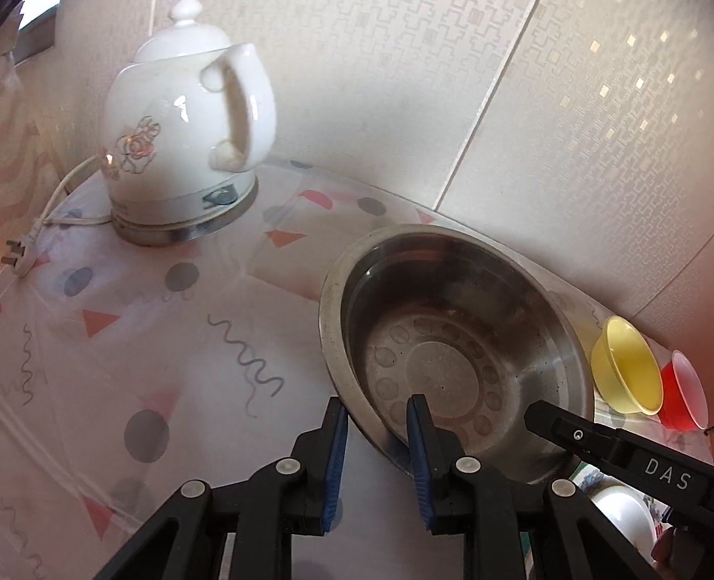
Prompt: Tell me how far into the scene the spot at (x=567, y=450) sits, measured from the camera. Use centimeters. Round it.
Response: 12 centimeters

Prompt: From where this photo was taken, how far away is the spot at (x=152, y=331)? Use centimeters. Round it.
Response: 18 centimeters

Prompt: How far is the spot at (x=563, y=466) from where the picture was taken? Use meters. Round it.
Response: 0.12 meters

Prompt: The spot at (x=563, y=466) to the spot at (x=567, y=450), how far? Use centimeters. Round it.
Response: 1 centimeter

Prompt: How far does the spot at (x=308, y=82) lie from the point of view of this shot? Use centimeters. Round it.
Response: 27 centimeters

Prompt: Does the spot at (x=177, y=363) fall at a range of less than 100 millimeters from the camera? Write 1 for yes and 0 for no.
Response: 0

